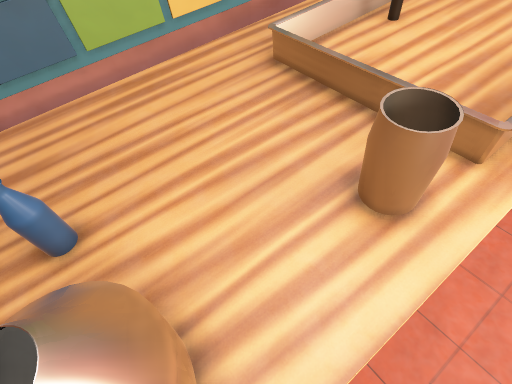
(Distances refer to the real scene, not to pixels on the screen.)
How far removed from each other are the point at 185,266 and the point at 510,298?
1504 mm

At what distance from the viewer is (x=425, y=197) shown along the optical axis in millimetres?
512

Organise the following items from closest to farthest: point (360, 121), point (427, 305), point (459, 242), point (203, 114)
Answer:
point (459, 242)
point (360, 121)
point (203, 114)
point (427, 305)

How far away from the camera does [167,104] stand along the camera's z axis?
30.28 inches

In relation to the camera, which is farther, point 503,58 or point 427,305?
point 427,305

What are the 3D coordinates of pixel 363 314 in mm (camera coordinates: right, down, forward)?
(147, 168, 403)

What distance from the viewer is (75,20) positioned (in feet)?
2.756

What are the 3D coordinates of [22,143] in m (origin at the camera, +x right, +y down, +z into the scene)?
(-0.574, -0.119, 0.724)

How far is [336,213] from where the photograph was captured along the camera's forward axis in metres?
0.509

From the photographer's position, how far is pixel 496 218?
0.473m

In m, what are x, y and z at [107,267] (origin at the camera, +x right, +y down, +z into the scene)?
(-0.245, 0.125, 0.487)

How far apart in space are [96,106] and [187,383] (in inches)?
29.42

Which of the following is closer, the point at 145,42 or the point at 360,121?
the point at 360,121

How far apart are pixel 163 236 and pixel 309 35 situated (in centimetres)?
74.5

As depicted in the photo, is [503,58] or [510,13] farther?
[510,13]

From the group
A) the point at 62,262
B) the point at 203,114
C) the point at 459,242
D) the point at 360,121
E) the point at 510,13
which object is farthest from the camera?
the point at 510,13

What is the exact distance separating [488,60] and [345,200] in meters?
0.603

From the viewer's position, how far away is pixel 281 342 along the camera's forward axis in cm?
39.1

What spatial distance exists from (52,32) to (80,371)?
0.948 m

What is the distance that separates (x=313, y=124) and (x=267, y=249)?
1.068ft

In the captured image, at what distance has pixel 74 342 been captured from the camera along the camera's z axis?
0.226 metres

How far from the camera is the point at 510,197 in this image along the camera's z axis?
0.495 meters

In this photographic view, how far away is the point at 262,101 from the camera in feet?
2.415
